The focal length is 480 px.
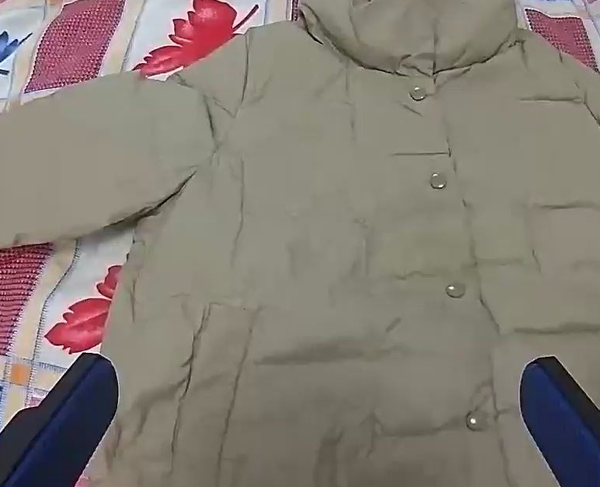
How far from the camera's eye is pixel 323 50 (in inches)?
18.04

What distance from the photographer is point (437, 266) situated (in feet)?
1.163

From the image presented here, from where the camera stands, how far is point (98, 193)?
0.415 metres

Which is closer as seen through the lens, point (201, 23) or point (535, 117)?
point (535, 117)

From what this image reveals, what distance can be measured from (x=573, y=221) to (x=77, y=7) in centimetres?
64.5

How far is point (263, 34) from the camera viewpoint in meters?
0.474

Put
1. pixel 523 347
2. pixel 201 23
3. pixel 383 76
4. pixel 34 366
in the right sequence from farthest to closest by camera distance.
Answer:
1. pixel 201 23
2. pixel 383 76
3. pixel 34 366
4. pixel 523 347

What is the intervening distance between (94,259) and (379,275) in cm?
26.0

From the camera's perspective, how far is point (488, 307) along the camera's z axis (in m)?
0.331

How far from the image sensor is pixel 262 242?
1.252 feet

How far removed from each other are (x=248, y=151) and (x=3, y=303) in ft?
0.950

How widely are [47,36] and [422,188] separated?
0.524 m

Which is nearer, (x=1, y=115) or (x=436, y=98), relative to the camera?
(x=436, y=98)

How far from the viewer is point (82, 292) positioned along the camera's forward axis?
412 millimetres

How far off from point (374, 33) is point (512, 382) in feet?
1.132

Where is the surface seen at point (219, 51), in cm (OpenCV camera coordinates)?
(-8.5, -20.1, 47.4)

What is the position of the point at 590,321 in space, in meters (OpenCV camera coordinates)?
(0.216, 0.061, 0.311)

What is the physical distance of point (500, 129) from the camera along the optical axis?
39.7cm

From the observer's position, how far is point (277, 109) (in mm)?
426

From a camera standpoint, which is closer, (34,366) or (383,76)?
(34,366)

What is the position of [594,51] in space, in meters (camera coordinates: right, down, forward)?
(0.339, -0.218, 0.449)

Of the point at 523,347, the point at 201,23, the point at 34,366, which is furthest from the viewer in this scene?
the point at 201,23

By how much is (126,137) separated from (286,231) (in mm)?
188
